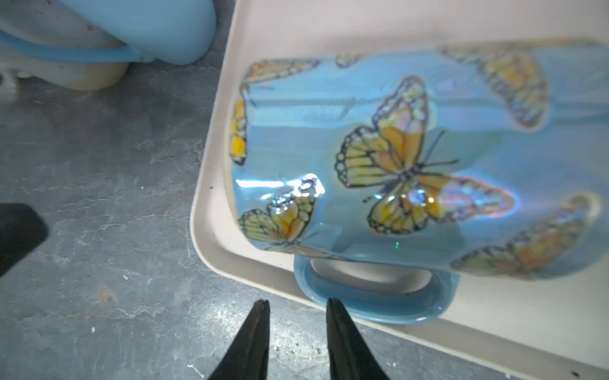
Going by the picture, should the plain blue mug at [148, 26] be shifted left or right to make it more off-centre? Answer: left
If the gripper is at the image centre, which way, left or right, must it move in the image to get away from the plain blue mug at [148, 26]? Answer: right
